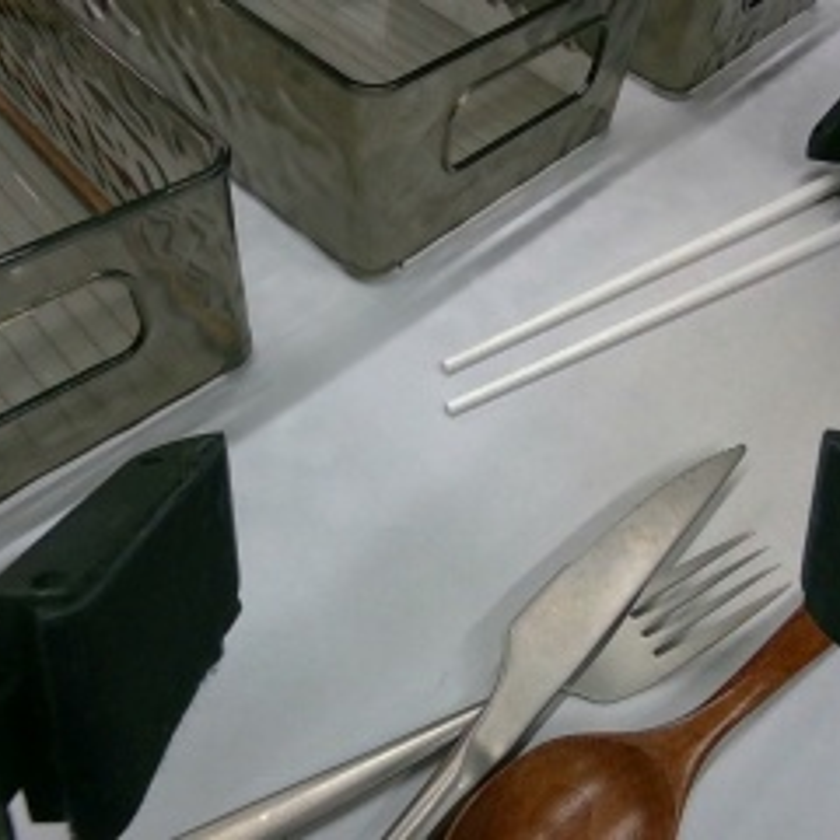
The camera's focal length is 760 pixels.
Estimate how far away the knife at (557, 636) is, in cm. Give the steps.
True size: about 2.0 cm
Opposite edges: (526, 610), (585, 659)
Size in the image = sqrt((585 - 526)^2 + (659 - 610)^2) = 77 px
Depth = focal length * true size / size in the image = 760 * 2.0 / 77 = 19.7 cm
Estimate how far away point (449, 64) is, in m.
0.22
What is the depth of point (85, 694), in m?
0.06
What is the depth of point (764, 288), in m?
0.29
